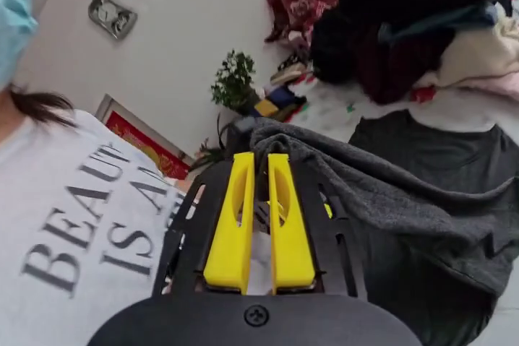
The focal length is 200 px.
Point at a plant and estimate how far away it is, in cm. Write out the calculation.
Position in the image: (232, 85)
Opposite edges: (225, 106), (245, 54)
Span in the image = √((245 - 225)² + (106 - 54)²) = 56 px
Real span ≈ 42.4 cm
Distance = focal length × real span / span in the image = 200 × 42.4 / 56 = 151.4 cm
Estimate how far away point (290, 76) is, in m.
1.473
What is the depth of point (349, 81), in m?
0.889
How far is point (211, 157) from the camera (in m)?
1.941
